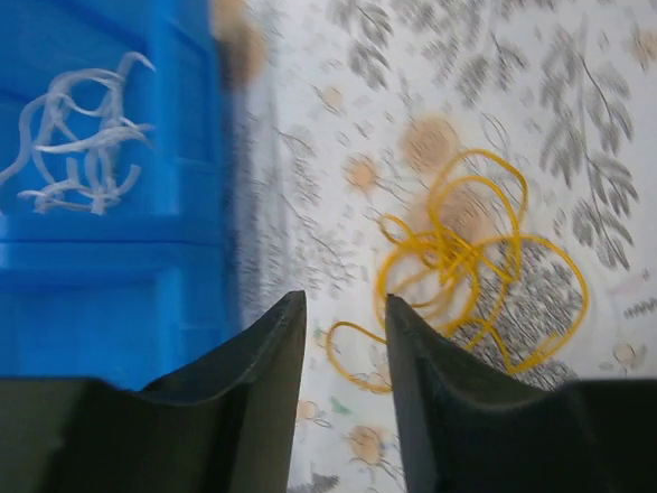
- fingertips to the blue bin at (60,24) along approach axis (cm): 18.6
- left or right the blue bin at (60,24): left
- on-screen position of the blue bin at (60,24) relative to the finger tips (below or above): above
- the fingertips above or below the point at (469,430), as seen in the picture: above
